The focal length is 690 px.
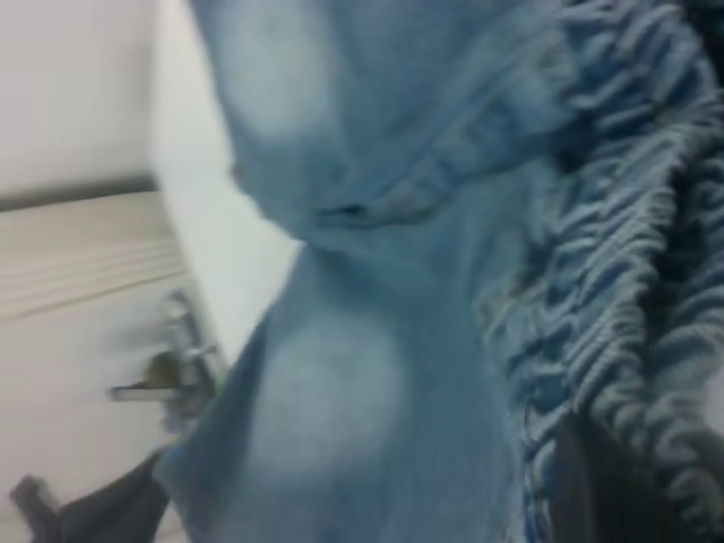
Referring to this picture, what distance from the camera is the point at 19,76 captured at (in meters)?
0.786

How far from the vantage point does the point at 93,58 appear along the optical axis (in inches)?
31.50

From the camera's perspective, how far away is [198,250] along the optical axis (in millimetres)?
827

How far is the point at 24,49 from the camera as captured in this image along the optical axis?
0.745 meters

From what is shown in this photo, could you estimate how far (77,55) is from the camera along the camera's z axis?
788 millimetres

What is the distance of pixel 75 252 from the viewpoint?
110.0 cm

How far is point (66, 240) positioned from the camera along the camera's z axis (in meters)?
1.091

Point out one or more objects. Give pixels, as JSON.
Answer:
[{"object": "waistband", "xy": [618, 227]}]
